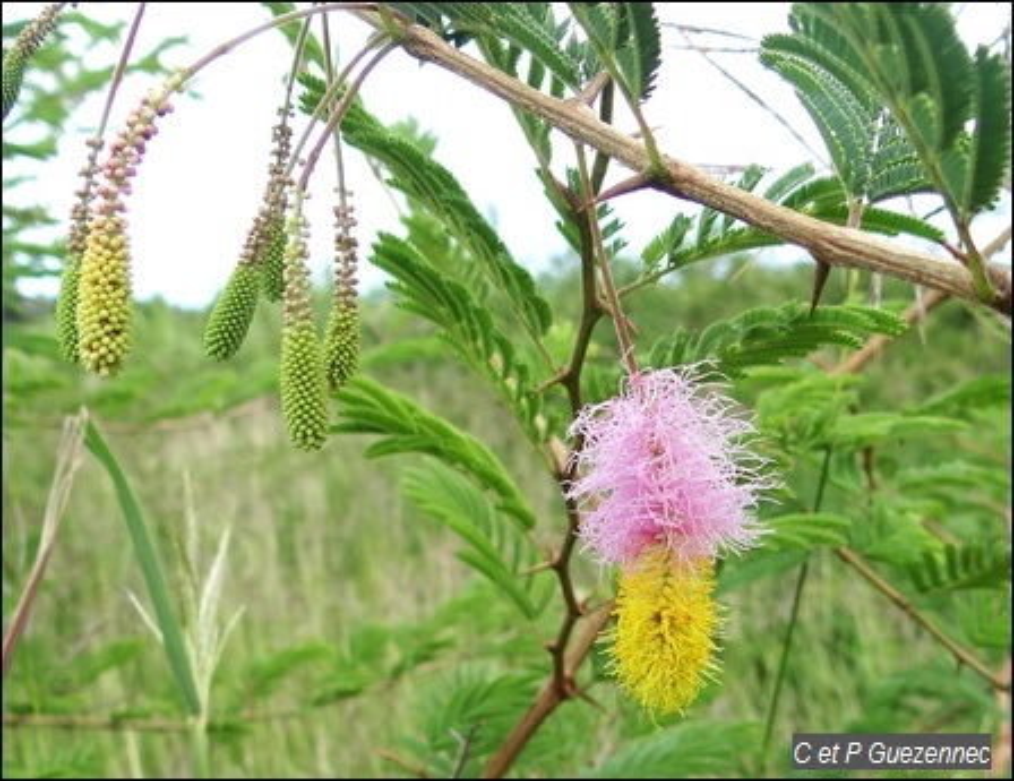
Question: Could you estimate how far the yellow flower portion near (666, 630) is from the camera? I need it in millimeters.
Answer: 341mm

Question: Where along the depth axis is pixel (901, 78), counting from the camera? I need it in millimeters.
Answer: 296mm

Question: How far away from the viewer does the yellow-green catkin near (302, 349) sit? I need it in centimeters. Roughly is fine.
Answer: 36cm

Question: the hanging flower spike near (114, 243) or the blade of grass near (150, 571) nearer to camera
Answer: The hanging flower spike

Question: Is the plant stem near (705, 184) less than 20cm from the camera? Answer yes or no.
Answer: No

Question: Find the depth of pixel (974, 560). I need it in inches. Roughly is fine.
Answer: 24in

